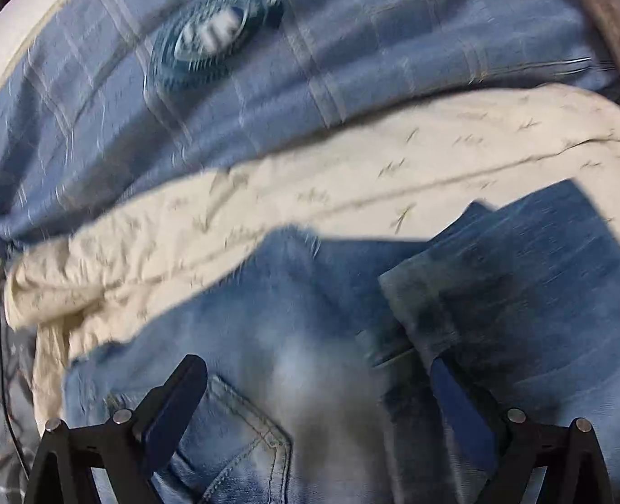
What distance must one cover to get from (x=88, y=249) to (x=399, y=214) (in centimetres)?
32.6

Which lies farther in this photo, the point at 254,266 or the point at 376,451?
the point at 254,266

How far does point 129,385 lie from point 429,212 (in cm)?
23.3

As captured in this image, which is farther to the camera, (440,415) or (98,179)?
(98,179)

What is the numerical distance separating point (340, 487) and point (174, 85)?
0.328 meters

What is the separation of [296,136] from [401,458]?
10.11 inches

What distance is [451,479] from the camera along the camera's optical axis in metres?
0.068

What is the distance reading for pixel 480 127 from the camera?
193mm

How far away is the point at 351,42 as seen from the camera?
214 mm

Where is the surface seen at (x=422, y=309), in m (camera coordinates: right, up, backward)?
(0.045, -0.022, -0.102)

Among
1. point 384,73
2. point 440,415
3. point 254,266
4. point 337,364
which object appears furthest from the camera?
point 384,73

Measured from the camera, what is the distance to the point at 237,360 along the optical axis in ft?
0.455

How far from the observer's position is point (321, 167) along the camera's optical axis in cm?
23.2

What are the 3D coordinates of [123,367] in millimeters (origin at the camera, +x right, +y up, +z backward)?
(-132, -77, -150)

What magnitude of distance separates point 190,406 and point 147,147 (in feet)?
0.886

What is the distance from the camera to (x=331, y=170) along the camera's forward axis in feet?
0.736

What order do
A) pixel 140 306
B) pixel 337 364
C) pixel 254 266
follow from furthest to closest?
pixel 140 306
pixel 254 266
pixel 337 364

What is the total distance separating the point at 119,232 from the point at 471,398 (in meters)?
0.339

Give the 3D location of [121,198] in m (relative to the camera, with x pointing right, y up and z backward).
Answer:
(-0.225, 0.069, -0.274)

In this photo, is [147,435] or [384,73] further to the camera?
[384,73]

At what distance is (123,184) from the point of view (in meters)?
0.264

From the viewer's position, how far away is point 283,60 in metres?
0.226

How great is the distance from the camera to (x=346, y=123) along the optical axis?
25.0cm
